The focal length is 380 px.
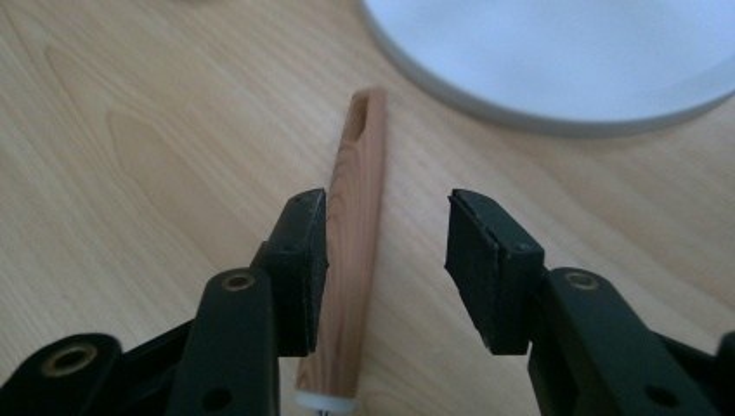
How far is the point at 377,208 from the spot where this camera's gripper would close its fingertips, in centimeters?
4.3

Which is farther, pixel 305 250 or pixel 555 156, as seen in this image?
pixel 555 156

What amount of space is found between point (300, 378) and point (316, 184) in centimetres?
7.6

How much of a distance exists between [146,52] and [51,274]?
11.4 cm

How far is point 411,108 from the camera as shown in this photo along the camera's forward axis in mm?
168

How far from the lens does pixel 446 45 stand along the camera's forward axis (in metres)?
0.164

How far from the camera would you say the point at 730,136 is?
6.01 inches

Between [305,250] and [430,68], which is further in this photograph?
[430,68]

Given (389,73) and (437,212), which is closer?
(437,212)

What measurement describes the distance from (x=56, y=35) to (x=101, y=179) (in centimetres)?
9.3

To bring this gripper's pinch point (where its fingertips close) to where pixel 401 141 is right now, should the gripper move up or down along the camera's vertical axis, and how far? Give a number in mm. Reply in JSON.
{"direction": "up", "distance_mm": 35}

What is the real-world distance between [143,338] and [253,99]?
0.368 ft

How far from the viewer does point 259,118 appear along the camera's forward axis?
173mm

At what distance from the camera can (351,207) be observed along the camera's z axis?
0.501 ft

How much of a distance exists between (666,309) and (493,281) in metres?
0.106

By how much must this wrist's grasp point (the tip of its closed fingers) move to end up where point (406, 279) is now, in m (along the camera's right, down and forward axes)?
(0.007, 0.022, 0.034)

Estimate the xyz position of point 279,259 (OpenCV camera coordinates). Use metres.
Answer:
(-0.017, 0.010, 0.073)

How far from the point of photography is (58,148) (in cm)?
17.7

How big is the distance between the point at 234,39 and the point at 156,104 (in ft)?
0.164

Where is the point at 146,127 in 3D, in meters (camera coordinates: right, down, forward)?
(-0.104, -0.038, 0.177)

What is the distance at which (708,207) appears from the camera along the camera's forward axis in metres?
0.145

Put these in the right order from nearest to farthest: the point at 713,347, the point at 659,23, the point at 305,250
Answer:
1. the point at 305,250
2. the point at 713,347
3. the point at 659,23

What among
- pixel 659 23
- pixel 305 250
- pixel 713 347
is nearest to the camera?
pixel 305 250

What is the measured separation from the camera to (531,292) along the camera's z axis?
0.075 m

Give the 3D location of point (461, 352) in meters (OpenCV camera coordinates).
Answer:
(0.035, 0.053, 0.137)

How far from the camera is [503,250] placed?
0.074m

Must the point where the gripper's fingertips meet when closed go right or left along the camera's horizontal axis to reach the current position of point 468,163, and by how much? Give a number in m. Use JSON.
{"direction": "right", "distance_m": 0.034}
